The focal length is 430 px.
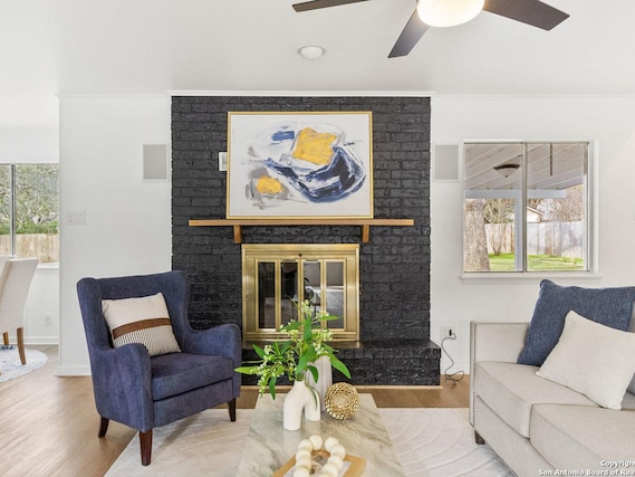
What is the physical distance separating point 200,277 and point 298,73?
5.88 feet

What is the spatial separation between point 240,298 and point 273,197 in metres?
0.89

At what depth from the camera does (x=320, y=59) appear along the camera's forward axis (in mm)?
2946

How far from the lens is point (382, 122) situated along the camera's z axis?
12.0 ft

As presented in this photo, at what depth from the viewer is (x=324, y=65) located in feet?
9.99

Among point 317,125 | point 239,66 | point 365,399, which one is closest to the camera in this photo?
point 365,399

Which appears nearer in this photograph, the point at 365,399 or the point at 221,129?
the point at 365,399

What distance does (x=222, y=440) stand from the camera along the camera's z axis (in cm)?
244

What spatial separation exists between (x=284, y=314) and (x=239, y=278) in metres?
0.48

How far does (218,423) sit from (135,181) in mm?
2096

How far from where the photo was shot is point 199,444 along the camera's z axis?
2.40 m

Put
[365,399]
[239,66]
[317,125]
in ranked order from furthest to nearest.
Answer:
[317,125] → [239,66] → [365,399]

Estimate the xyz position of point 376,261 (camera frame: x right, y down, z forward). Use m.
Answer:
(0.49, 0.20, 3.65)

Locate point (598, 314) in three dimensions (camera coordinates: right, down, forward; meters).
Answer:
(1.38, 0.37, 2.18)

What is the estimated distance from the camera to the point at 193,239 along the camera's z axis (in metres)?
3.57

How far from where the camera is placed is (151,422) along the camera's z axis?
217cm

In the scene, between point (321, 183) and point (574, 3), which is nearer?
point (574, 3)

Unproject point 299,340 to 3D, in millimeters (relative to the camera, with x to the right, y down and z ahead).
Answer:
(-81, 455, 1935)

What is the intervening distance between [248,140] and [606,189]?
3.10m

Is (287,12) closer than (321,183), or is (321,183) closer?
(287,12)

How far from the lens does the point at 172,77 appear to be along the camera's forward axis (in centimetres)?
323

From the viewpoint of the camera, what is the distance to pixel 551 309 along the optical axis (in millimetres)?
2325

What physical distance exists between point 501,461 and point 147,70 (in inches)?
131
